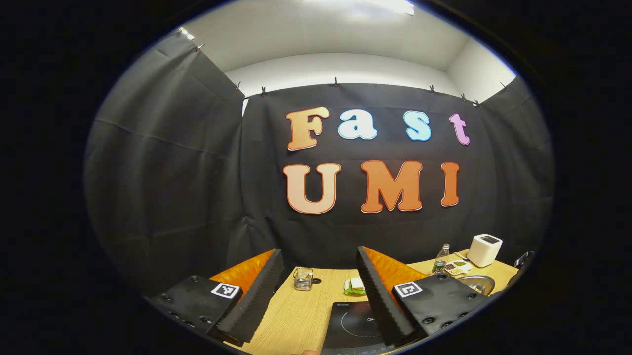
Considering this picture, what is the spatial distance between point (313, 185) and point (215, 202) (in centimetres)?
50.9

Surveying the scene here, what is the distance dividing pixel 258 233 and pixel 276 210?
205 millimetres

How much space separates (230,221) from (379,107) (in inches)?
44.66

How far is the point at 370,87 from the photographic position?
848 mm

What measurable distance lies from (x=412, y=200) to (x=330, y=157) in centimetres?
50.2

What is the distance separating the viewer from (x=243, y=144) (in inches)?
36.25

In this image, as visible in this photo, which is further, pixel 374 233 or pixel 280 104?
pixel 280 104

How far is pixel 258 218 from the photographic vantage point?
2.782 ft

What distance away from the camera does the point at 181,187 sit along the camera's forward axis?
1.520ft

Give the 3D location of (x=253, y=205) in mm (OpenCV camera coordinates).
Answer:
(-363, 177, 853)

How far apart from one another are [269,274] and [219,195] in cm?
74.4

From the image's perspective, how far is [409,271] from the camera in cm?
8.2

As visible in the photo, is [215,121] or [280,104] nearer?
[215,121]

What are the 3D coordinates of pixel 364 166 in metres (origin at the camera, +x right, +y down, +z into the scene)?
(0.244, -0.071, 0.759)

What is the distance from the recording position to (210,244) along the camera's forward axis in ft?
1.822

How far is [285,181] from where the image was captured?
0.845m

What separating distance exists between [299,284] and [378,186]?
632 millimetres

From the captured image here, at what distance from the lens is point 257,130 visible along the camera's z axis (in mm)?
921

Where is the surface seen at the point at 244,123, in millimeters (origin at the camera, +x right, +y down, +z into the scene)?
(-492, -441, 953)

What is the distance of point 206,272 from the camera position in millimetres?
472
